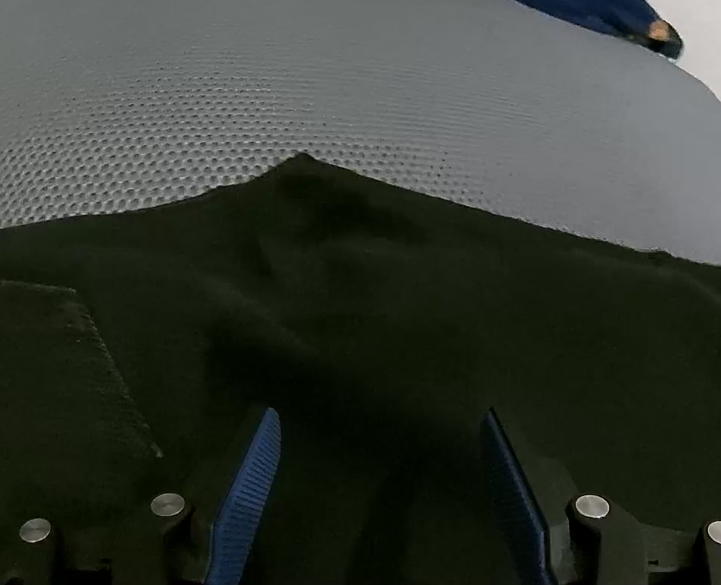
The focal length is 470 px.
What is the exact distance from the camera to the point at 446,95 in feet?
0.932

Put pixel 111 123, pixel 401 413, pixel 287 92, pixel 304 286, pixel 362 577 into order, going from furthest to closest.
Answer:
pixel 287 92, pixel 111 123, pixel 304 286, pixel 401 413, pixel 362 577

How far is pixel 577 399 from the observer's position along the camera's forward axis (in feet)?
0.573

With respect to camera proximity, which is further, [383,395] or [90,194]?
[90,194]

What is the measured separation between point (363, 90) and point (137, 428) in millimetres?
220

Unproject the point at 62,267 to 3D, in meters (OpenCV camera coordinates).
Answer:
(-0.108, -0.009, 0.146)

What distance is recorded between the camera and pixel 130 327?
0.143 metres

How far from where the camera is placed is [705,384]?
0.627 ft

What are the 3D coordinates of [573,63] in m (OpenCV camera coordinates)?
(0.204, -0.223, 0.383)

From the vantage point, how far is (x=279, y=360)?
0.494ft

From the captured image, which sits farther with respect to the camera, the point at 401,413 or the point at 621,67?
the point at 621,67

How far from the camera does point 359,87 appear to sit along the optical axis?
26.2cm

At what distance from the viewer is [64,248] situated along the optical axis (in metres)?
0.152

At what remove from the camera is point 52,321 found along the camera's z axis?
13.5 centimetres

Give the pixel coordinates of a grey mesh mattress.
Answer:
[237,80]

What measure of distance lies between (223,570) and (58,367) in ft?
0.328

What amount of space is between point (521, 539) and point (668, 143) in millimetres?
450
